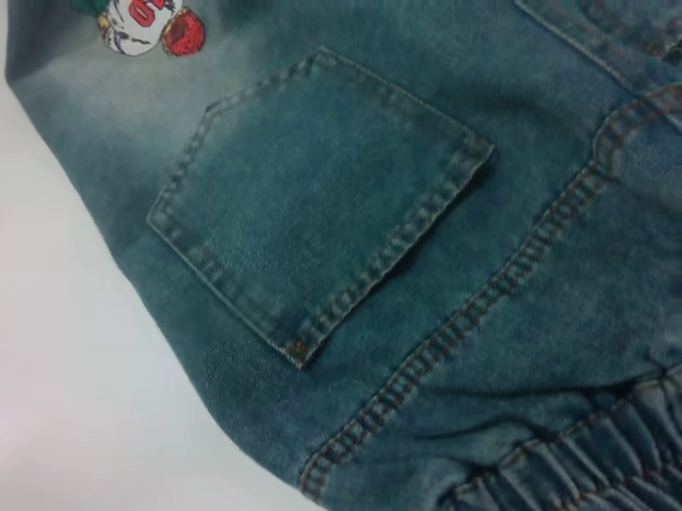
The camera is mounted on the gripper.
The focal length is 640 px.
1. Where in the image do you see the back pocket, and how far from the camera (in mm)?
[321, 202], 283 mm
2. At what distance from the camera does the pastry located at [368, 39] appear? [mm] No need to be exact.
Can't see any pastry
